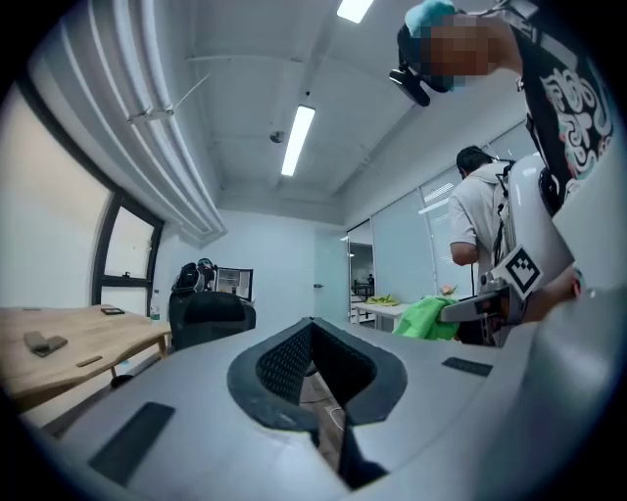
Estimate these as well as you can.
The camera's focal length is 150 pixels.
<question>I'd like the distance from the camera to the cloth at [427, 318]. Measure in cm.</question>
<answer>Close to 18.2 centimetres.</answer>
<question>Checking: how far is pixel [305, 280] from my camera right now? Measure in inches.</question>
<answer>About 120.5 inches.</answer>
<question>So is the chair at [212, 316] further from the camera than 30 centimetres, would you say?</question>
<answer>Yes.</answer>
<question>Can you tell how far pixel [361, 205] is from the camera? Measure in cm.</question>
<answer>Looks like 310.3 centimetres.</answer>
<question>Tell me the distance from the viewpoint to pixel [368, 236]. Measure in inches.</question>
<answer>Pixel [368, 236] sits about 135.6 inches away.</answer>
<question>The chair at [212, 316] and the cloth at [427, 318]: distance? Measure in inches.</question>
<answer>Estimated: 37.8 inches.</answer>
